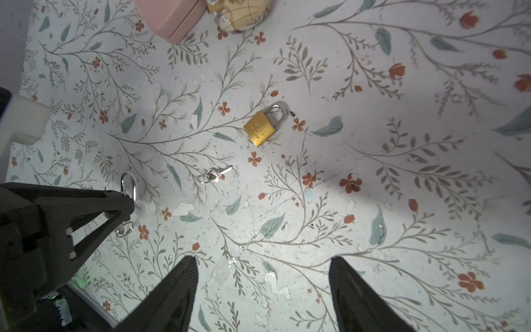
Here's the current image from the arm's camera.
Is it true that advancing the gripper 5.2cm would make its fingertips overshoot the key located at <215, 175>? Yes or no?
No.
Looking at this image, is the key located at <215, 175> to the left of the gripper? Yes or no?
Yes.
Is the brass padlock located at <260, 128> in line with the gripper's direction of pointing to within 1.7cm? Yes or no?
No.
